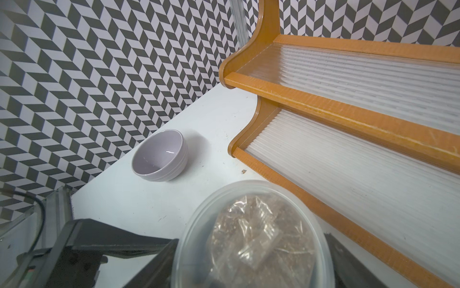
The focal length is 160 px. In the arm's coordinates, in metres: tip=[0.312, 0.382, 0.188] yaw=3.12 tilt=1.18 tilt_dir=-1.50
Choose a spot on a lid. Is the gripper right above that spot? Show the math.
Lid: at (196, 219)
Where the gripper would land: (270, 274)
Gap right in the picture ≈ -0.026 m
Gap up in the picture ≈ 0.008 m
Picture right, in the arm's axes = (cos(yaw), sin(yaw)) = (cos(3.12), sin(3.12)) = (-1.000, 0.022)
Picture up, in the arm's axes = (-sin(yaw), cos(yaw)) = (-0.022, -1.000)
Move = gap right × picture right + gap up × picture up = -0.026 × (-1.000, 0.022) + 0.008 × (-0.022, -1.000) = (0.026, -0.009) m
Goal = tip + move = (0.312, 0.382) + (0.026, -0.009) = (0.338, 0.373) m
Length of the move = √(0.026² + (-0.009)²) = 0.028 m
Lined up (within 0.02 m)? 0.028 ≥ 0.02, so no
